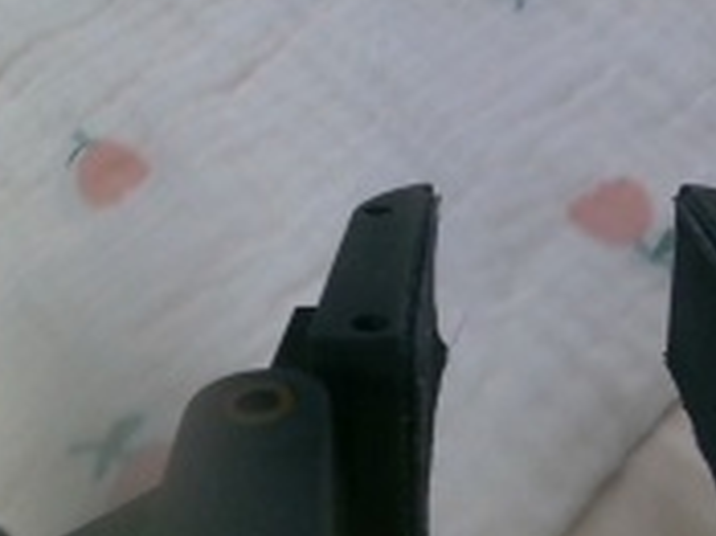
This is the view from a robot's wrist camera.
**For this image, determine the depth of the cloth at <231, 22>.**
8.3 inches

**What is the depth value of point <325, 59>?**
7.7 inches

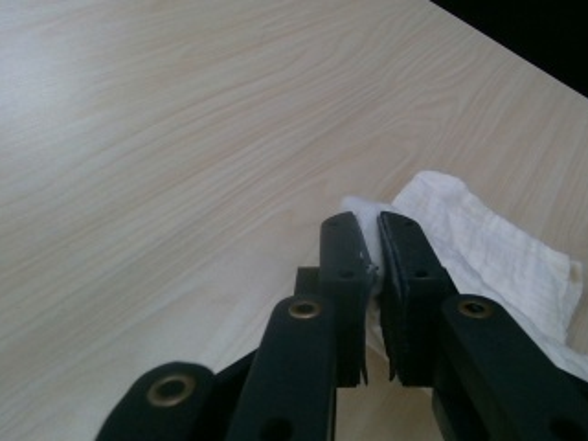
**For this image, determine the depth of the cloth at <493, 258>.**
9.8 inches

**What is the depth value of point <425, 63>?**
16.9 inches

